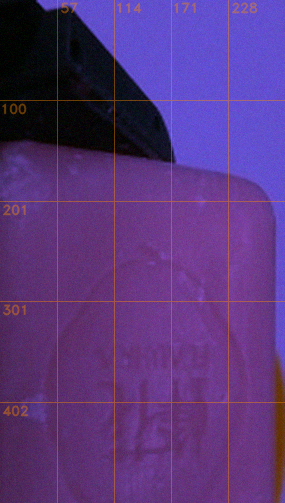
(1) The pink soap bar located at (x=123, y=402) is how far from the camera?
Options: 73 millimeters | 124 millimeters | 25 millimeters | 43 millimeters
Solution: 73 millimeters
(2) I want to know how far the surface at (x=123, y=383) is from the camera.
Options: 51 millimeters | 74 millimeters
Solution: 74 millimeters
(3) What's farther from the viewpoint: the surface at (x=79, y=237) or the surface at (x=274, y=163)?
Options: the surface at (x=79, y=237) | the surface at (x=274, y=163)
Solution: the surface at (x=274, y=163)
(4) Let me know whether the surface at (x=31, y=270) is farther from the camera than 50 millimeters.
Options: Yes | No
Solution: Yes
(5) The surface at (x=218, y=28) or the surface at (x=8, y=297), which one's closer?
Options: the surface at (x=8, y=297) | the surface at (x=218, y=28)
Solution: the surface at (x=8, y=297)
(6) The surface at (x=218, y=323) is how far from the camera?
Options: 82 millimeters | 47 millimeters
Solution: 82 millimeters
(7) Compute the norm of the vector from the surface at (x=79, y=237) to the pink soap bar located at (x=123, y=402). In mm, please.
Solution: 25 millimeters
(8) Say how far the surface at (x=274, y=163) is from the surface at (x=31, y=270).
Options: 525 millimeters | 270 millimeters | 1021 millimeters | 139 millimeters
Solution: 270 millimeters
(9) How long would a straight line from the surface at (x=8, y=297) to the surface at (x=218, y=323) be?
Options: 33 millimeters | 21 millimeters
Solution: 33 millimeters
